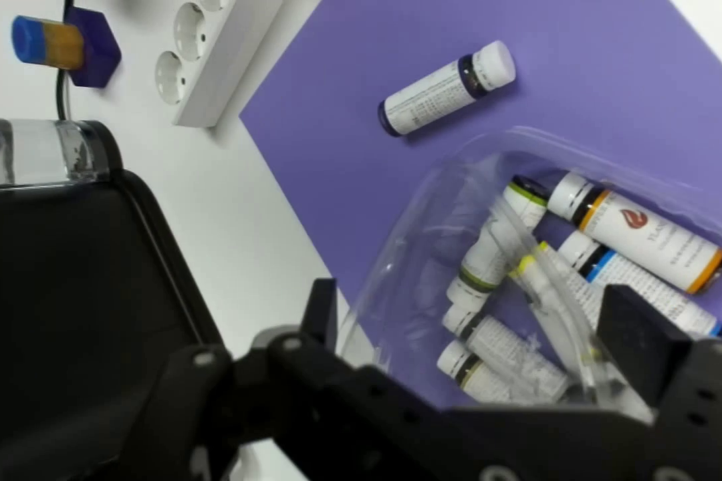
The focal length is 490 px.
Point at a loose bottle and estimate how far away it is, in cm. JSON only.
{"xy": [448, 88], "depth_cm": 26.9}
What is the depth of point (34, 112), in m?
0.62
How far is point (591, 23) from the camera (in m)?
0.24
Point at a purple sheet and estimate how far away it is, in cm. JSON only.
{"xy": [351, 133], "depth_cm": 34.0}
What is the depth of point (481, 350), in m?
0.28
